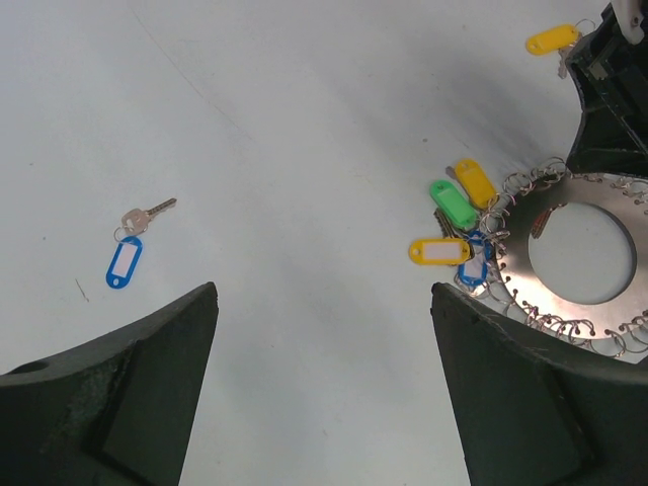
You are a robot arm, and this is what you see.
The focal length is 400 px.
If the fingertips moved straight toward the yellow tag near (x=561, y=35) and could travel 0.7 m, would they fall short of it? Nope
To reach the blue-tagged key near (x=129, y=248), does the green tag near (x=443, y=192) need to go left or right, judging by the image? left
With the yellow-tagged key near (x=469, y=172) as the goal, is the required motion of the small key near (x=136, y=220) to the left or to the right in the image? right
